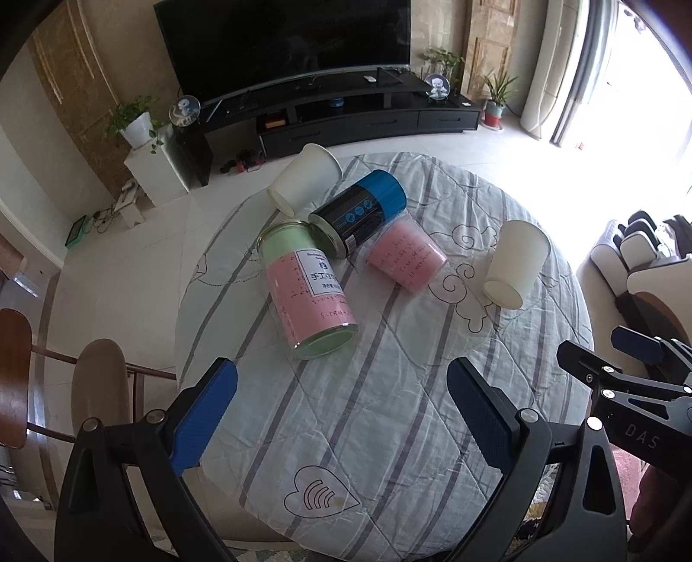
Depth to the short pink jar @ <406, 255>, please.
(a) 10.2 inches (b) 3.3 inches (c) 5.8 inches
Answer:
(a)
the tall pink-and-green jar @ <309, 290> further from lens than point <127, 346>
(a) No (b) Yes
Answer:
(a)
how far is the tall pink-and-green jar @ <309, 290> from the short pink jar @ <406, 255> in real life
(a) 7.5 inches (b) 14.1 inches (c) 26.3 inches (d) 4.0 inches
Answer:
(d)
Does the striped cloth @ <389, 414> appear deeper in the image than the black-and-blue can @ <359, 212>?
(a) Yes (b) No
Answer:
(b)
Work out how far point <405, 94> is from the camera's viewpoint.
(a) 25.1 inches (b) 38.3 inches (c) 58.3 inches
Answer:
(c)
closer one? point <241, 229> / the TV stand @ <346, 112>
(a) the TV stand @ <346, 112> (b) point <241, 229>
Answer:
(b)
